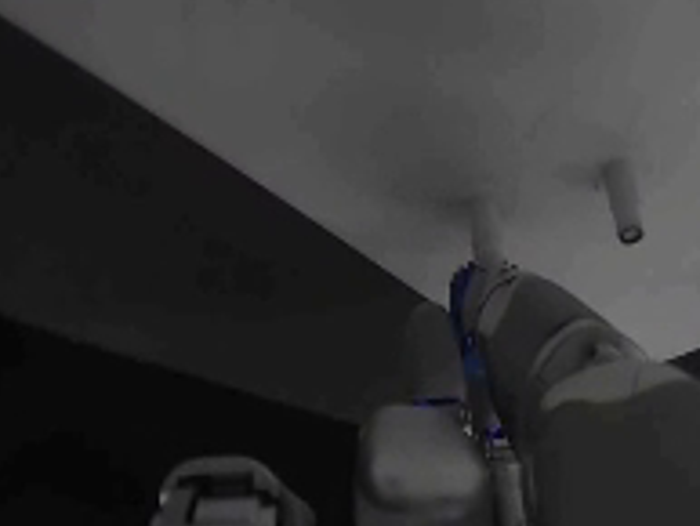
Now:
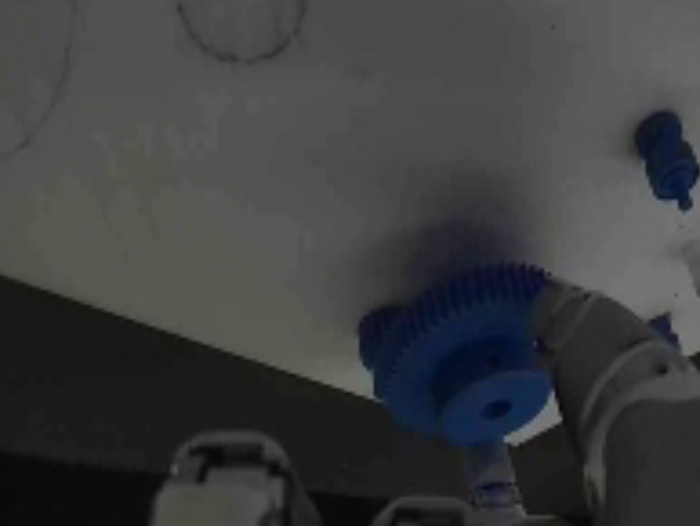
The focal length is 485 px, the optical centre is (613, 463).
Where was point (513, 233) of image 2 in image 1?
[651, 122]
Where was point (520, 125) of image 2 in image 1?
out of view
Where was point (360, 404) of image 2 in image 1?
[417, 302]
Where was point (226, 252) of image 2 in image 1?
[319, 49]
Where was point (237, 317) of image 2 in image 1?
[309, 153]
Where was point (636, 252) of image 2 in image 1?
out of view
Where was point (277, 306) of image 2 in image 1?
[362, 147]
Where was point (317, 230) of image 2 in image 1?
[440, 45]
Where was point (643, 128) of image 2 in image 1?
out of view
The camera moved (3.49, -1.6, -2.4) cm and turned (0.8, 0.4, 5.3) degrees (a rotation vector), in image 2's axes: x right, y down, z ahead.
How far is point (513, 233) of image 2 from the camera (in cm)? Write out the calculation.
Same point in image 1: (651, 122)
Lens distortion: too large to triangulate
Estimated depth ≈ 14.1 cm
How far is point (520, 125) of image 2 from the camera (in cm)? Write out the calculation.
Same point in image 1: out of view, so can't triangulate
Estimated depth ≈ 10.7 cm
